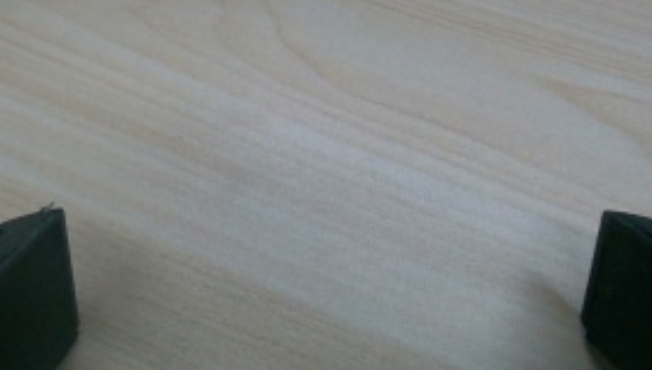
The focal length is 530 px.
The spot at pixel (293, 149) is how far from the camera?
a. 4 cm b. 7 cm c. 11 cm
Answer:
c. 11 cm
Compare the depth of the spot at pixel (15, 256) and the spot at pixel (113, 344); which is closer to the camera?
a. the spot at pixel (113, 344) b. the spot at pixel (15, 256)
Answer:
b. the spot at pixel (15, 256)
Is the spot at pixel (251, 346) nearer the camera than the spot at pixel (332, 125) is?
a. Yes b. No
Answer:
a. Yes
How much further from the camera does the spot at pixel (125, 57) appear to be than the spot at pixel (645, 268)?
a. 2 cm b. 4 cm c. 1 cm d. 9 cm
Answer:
b. 4 cm
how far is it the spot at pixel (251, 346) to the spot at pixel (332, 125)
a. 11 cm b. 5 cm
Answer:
b. 5 cm
